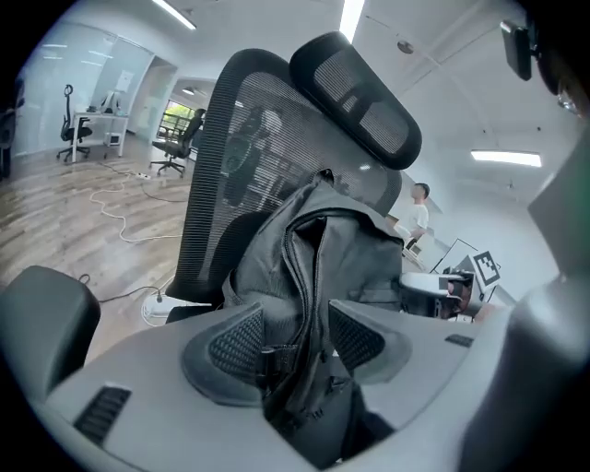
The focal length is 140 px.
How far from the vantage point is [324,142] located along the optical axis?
0.826 ft

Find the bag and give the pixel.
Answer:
(350, 258)

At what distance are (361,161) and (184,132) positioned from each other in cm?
256.2

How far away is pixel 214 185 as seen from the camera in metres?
0.195

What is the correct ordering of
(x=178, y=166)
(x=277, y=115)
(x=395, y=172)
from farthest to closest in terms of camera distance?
(x=178, y=166)
(x=395, y=172)
(x=277, y=115)

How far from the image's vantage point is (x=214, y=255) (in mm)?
234

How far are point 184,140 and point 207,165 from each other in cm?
249.2

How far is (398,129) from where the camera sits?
0.248m

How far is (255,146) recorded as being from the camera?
20.4cm

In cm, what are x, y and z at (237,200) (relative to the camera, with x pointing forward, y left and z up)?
(22.2, 10.1, 6.0)

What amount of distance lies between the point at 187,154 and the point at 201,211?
8.764 ft

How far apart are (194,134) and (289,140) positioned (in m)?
2.719

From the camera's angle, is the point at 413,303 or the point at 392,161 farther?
the point at 392,161

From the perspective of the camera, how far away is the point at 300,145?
23.5 centimetres

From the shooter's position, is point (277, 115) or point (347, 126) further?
point (347, 126)

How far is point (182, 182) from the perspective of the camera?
5.674 feet

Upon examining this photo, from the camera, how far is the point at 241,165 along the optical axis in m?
0.205

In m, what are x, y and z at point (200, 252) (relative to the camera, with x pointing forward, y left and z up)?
(0.217, 0.170, -0.029)
